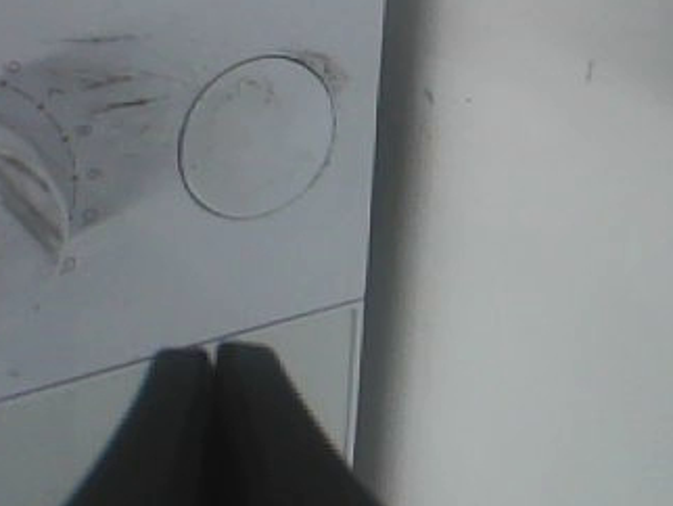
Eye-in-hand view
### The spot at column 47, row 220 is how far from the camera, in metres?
Its depth is about 0.174 m.

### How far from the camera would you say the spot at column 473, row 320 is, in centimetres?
24.1 cm.

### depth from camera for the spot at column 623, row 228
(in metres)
I'd estimate 0.195 m.

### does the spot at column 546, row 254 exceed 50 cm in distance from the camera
No.

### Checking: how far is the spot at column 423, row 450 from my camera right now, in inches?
Its depth is about 10.7 in.

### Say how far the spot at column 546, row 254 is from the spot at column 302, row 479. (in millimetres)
About 134 mm.

